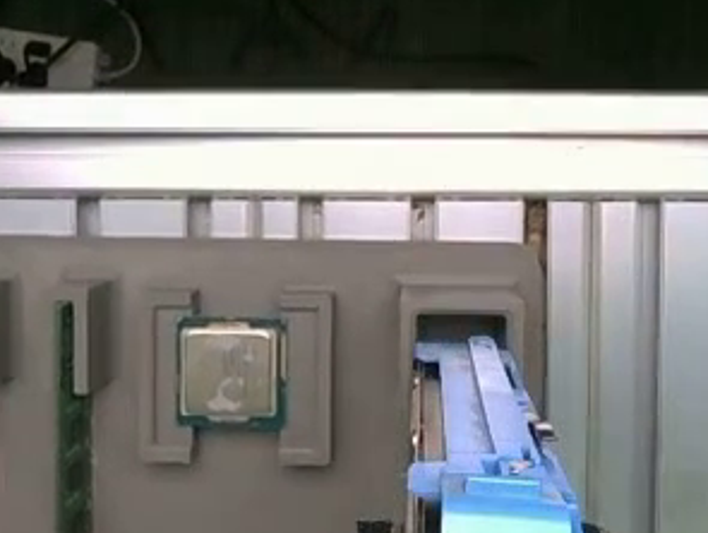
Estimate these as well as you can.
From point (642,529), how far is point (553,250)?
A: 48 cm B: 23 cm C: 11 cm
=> C
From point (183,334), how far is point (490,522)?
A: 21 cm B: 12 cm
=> A
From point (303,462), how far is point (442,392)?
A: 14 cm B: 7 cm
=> A
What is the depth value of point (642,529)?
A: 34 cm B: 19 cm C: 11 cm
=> A
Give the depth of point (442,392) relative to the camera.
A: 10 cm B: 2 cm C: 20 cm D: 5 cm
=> C
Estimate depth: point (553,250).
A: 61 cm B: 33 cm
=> B
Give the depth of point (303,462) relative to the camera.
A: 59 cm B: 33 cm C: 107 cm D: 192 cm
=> B
